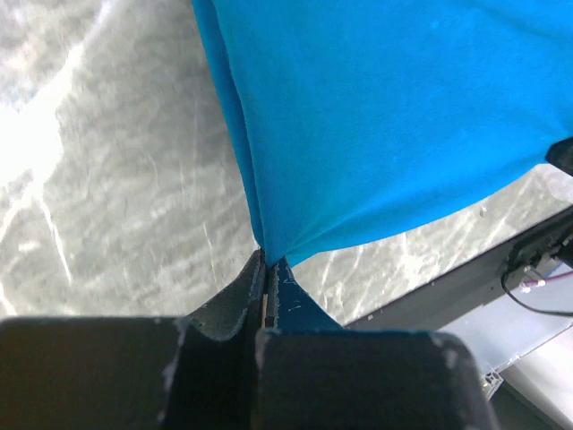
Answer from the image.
The camera's distance to the point at (471, 136) is greater than its distance to the point at (430, 55) by 4 cm.
Seen from the camera, the point at (231, 245) lies at a depth of 22 cm.
The picture puts the point at (441, 154) at a depth of 21 cm.
Looking through the camera, the point at (437, 210) is about 22 cm away.
Along the camera's viewing axis, the point at (392, 308) is 37 cm out.
Along the camera's viewing axis, the point at (40, 155) is 14 cm out.
As the crow flies, the point at (441, 154) to the point at (437, 210) is 4 cm.
